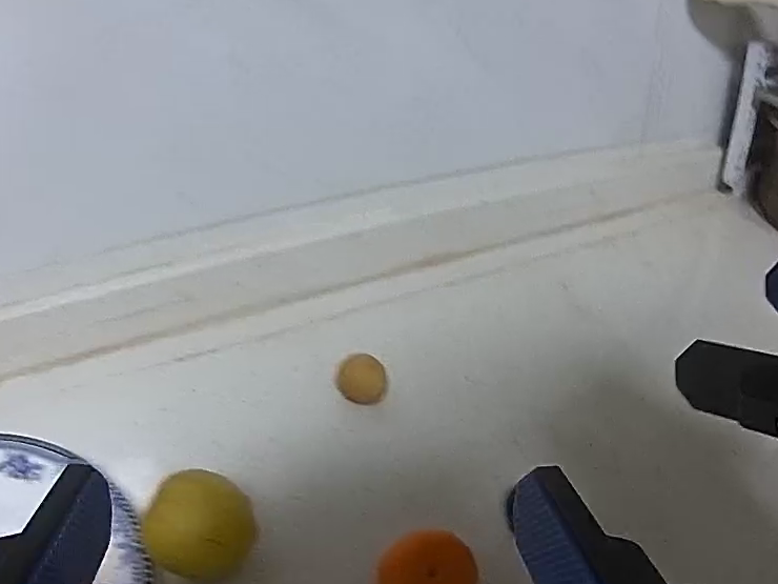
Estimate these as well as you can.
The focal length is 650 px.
Pick the small tan fruit at (360, 380) as your reference: is the yellow-green fruit at (202, 524) to the left or to the right in the frame?
Left.
Would you say the yellow-green fruit at (202, 524) is narrower than 2 centimeters? (Y/N)
N.
Is the yellow-green fruit at (202, 524) located up or down from the small tan fruit at (360, 380), as seen in the picture?
Down.
